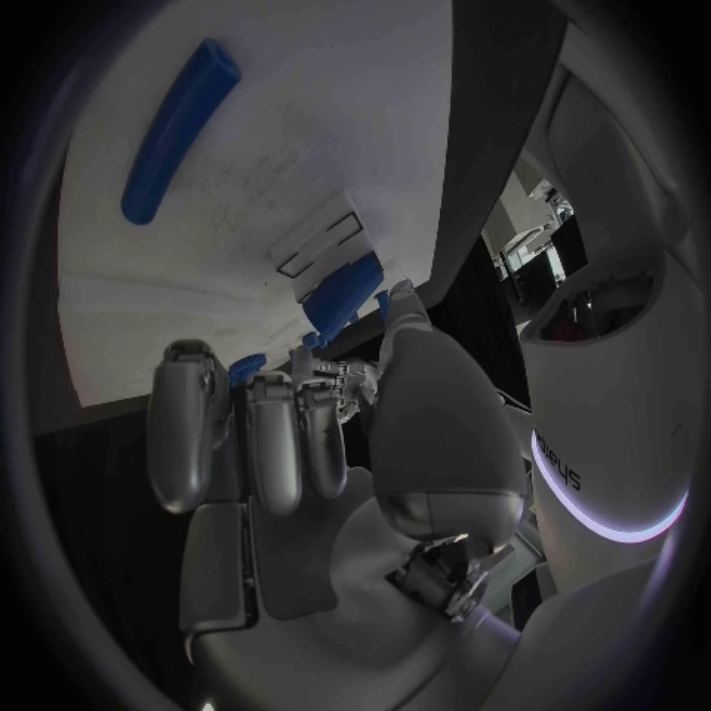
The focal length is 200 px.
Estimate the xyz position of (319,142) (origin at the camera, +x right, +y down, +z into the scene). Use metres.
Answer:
(-0.013, -0.071, 0.065)

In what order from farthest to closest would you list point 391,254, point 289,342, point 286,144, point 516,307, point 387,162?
point 516,307
point 289,342
point 391,254
point 387,162
point 286,144

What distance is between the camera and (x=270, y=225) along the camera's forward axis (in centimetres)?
9.6

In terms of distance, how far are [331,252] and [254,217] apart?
0.05m

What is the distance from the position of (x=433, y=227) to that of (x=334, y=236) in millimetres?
116

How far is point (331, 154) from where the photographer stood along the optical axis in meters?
0.07

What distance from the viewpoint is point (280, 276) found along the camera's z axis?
0.472 feet

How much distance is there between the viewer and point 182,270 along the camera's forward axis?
8.5 cm

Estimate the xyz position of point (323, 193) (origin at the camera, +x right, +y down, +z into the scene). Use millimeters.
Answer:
(-14, -68, 91)

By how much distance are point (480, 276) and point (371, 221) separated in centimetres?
145.0

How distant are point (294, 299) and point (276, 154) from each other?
134 mm

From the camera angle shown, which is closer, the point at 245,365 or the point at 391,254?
the point at 391,254

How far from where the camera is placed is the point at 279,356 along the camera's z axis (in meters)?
0.36

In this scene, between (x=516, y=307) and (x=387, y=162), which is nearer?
(x=387, y=162)

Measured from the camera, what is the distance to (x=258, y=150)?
5.6cm

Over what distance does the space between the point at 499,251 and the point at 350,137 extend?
60.03 inches

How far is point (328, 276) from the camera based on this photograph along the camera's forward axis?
0.453 ft

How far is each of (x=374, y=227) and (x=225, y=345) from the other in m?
0.18

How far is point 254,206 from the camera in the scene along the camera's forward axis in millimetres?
79

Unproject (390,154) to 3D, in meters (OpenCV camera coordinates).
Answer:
(0.021, -0.082, 0.082)

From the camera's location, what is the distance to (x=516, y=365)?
114.5cm

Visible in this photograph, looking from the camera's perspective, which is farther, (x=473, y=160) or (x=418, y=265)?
(x=418, y=265)

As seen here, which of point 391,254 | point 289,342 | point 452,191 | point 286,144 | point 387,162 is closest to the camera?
point 286,144
